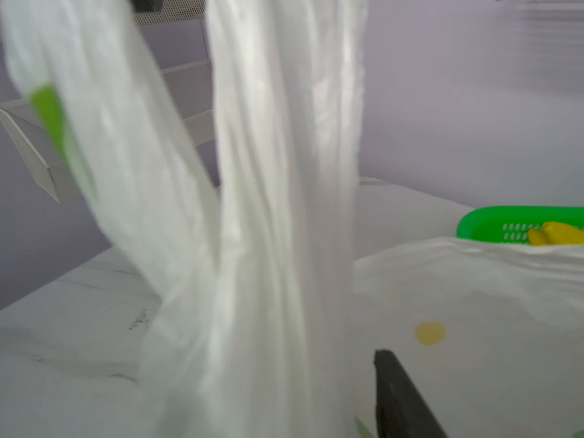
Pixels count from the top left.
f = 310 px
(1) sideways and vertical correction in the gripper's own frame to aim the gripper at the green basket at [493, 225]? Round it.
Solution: 22 centimetres to the right and 11 centimetres down
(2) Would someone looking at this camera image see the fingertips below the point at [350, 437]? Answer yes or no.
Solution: no
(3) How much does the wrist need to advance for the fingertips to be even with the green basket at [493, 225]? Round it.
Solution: ~25 centimetres
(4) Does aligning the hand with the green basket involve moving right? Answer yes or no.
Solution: yes
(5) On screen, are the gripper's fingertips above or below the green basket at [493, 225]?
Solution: below
